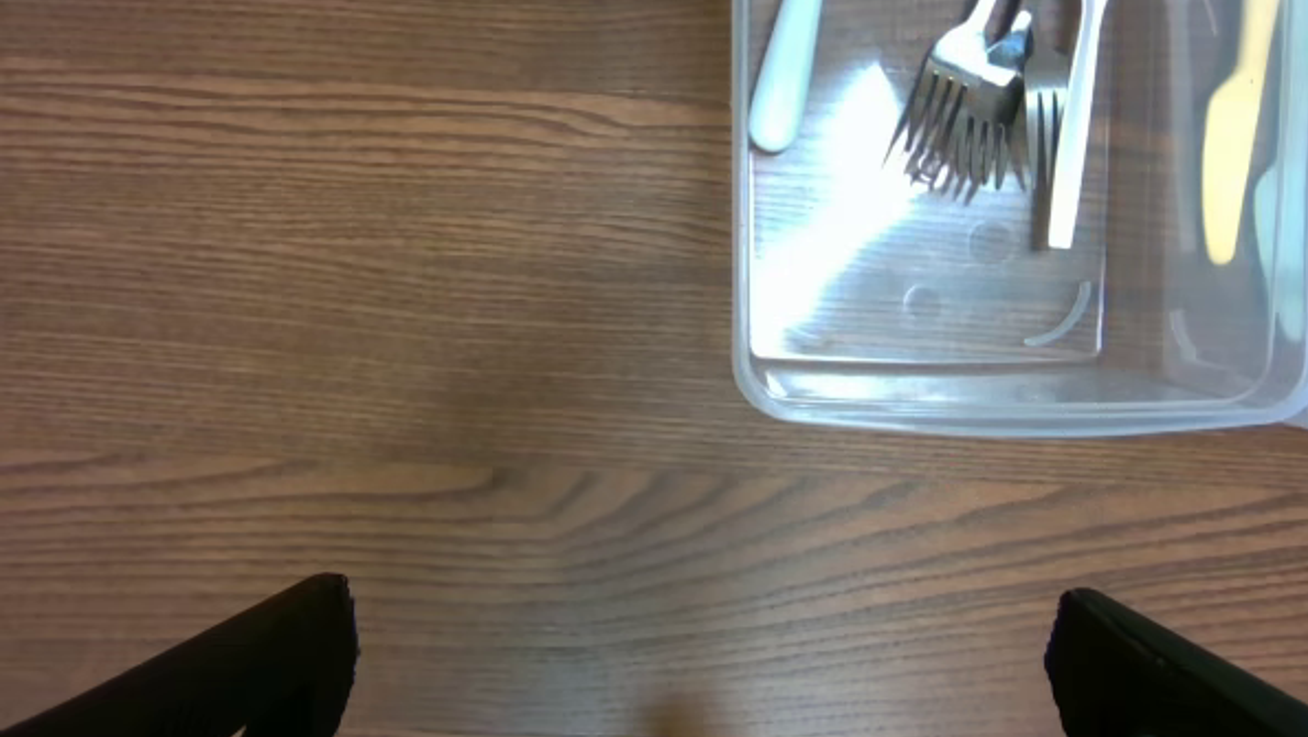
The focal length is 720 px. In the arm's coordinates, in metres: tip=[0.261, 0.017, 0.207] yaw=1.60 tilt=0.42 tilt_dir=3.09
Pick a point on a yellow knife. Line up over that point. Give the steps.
Yellow knife: at (1234, 115)
Going straight down, the gripper lands at: (684, 419)
Gap right in the image ≈ 0.236 m
Gap up in the image ≈ 0.134 m
Image right, in the arm's axes = (cos(yaw), sin(yaw)) = (cos(1.60), sin(1.60)) = (-0.029, 1.000)
Image up, in the arm's axes = (-sin(yaw), cos(yaw)) = (-1.000, -0.029)
Move = gap right × image right + gap up × image up = 0.236 × (-0.029, 1.000) + 0.134 × (-1.000, -0.029) = (-0.141, 0.232) m
New position = tip + move = (0.261, 0.017) + (-0.141, 0.232) = (0.120, 0.249) m
Distance to move = √((-0.141)² + 0.232²) = 0.271 m
Lined up before the move (within 0.02 m)? 0.271 ≥ 0.02, so no
